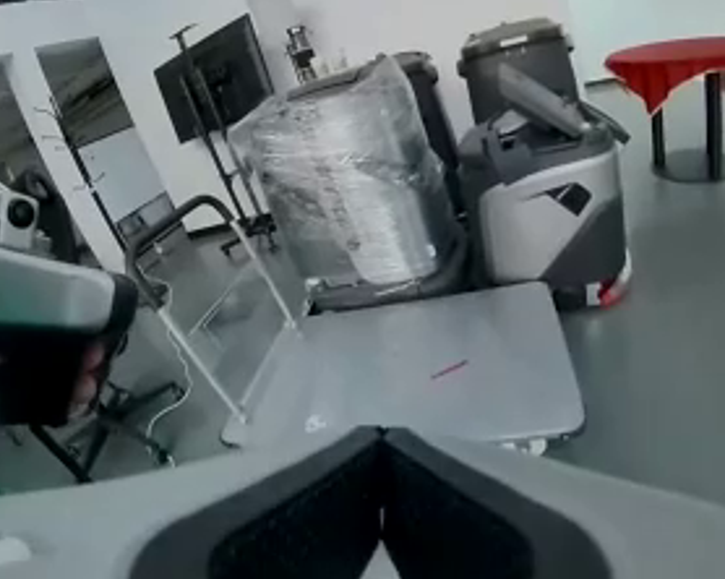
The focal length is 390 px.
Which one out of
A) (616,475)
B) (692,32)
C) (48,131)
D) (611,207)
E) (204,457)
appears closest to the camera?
(616,475)

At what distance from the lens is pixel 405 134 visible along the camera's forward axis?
141.0 centimetres

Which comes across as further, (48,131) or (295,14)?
(48,131)

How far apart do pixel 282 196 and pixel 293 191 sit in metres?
0.060

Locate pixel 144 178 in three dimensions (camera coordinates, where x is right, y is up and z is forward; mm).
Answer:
(-2387, 1148, 3915)

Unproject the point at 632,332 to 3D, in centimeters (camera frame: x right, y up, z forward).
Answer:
(93.5, -17.4, 122.4)

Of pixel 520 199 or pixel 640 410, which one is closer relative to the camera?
pixel 640 410

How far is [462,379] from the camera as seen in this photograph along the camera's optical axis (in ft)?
3.708

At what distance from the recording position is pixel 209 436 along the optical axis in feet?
5.022

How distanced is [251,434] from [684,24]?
6.097 meters

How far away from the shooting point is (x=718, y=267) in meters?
1.266

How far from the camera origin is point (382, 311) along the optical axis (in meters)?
1.555

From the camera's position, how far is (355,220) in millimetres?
1490

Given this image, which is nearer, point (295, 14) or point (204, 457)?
point (204, 457)

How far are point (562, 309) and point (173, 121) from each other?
10.376 feet

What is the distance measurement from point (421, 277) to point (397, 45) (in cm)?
179.6

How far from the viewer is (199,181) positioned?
138.05 inches

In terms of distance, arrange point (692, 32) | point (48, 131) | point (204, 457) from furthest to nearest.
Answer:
point (692, 32) > point (48, 131) > point (204, 457)

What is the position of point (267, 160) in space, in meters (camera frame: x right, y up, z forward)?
(-0.380, 0.501, 1.483)

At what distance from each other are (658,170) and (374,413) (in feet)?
7.443

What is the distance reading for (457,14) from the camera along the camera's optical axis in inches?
84.27

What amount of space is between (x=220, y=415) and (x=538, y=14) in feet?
9.364

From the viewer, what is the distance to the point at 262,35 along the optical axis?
7.434ft
